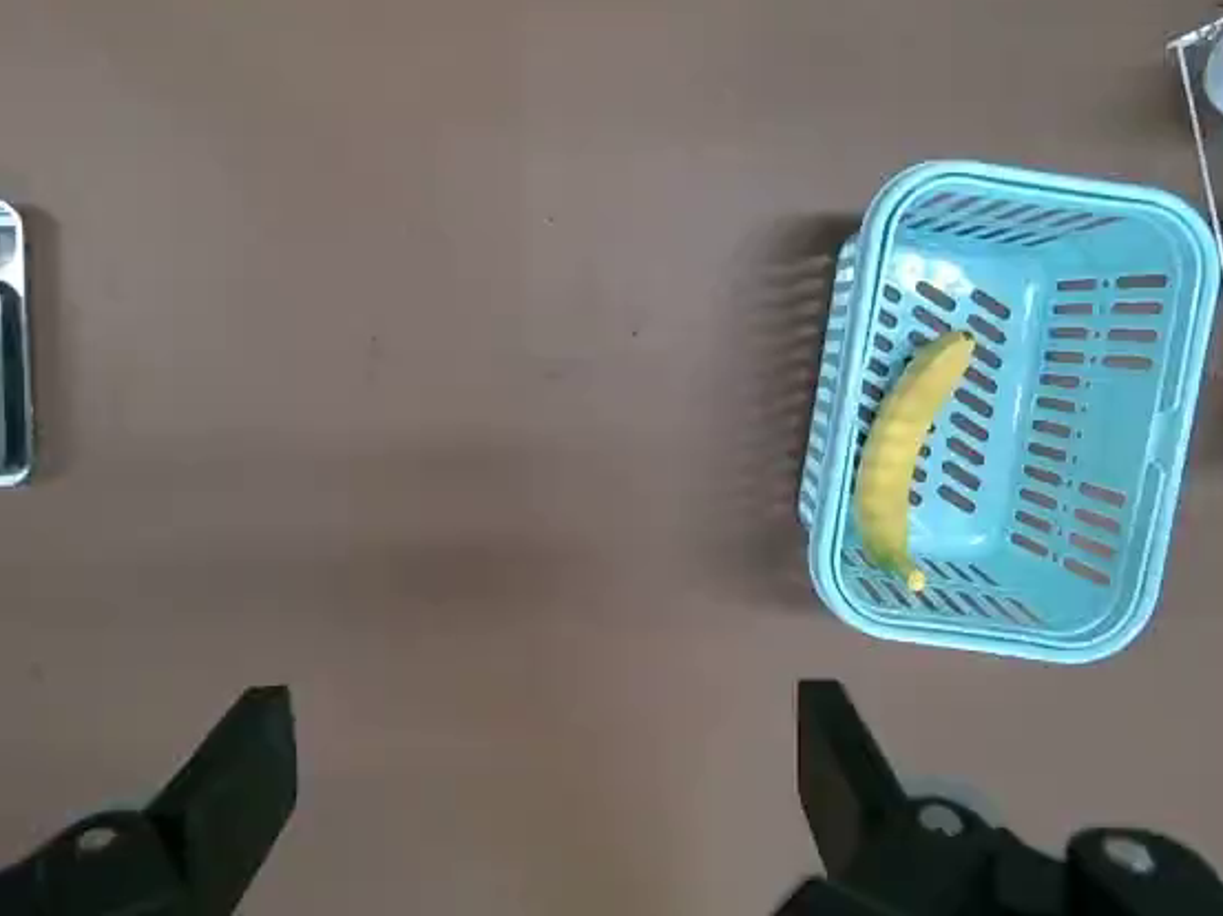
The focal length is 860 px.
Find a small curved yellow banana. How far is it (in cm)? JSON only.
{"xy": [907, 450], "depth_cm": 58.8}
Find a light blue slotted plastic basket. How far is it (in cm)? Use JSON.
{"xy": [1162, 408], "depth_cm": 49.1}
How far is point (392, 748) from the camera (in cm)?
65.0
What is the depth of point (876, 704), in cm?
64.8
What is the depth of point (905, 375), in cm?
59.6
